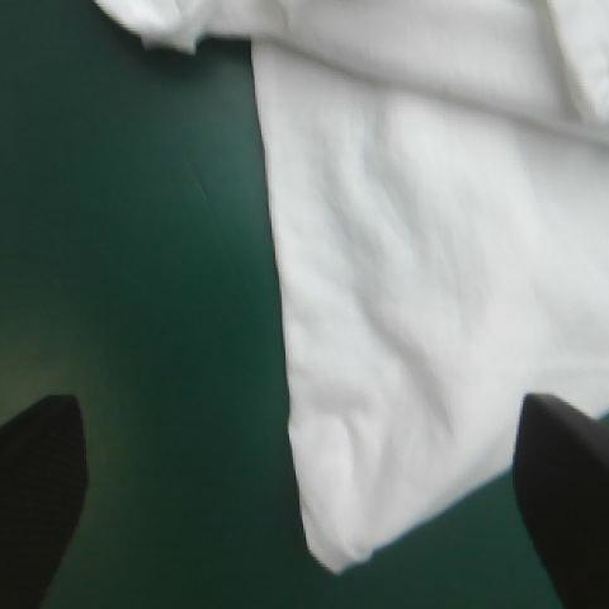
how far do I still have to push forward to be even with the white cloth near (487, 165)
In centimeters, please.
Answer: 16.4
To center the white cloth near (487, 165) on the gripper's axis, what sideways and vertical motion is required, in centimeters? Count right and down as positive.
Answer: (8.0, -2.0)
